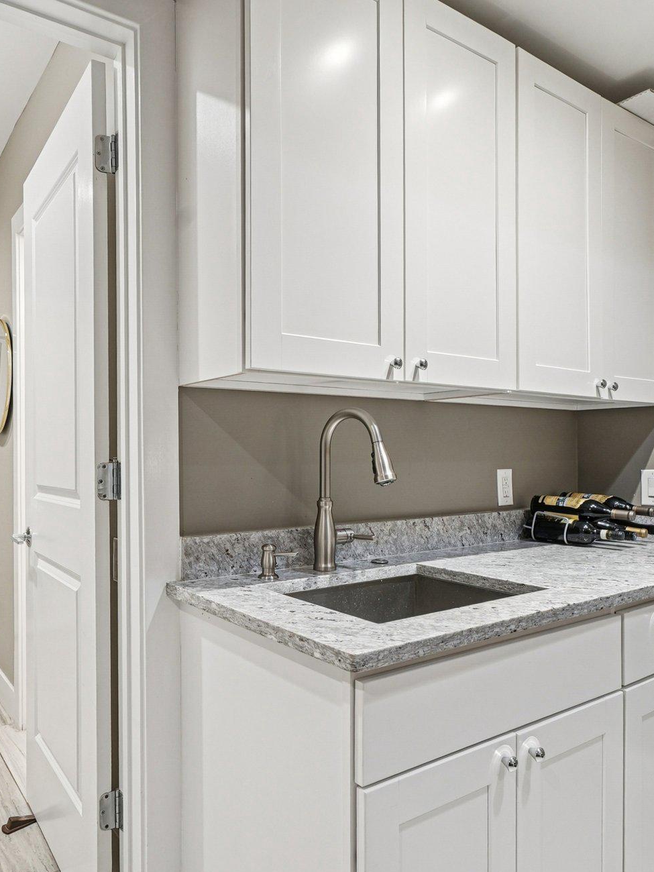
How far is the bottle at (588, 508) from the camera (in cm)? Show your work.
Edges: (530, 503), (633, 510)
Physical size ≈ 33.0 cm
Size in the image = √((633 - 530)² + (510 - 503)²) = 103 px
Focal length ≈ 610 px
Depth = focal length · physical size / size in the image = 610 · 33.0 / 103 = 195.4 cm
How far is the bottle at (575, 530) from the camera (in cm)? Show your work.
Edges: (523, 524), (627, 538)
Physical size ≈ 35.0 cm
Size in the image = √((627 - 523)² + (538 - 524)²) = 105 px
Depth = focal length · physical size / size in the image = 610 · 35.0 / 105 = 203.3 cm
